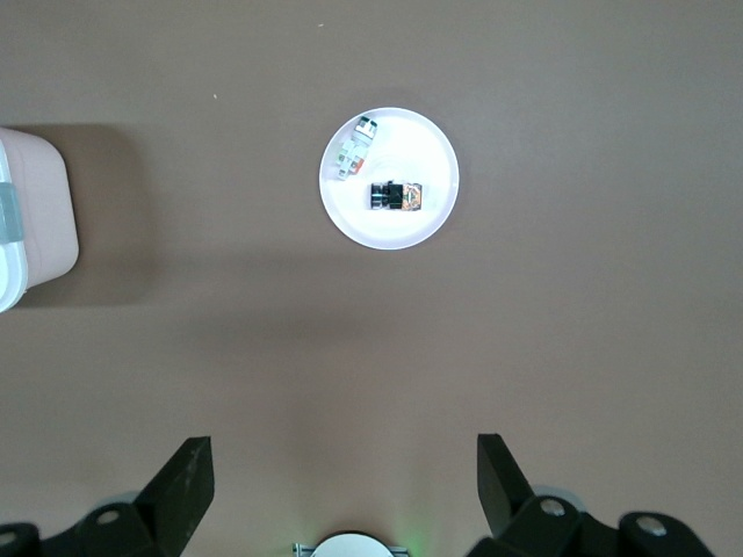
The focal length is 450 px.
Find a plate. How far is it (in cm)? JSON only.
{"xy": [409, 151], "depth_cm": 59.4}
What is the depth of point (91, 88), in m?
0.600
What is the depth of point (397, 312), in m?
0.645
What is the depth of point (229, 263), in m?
0.641
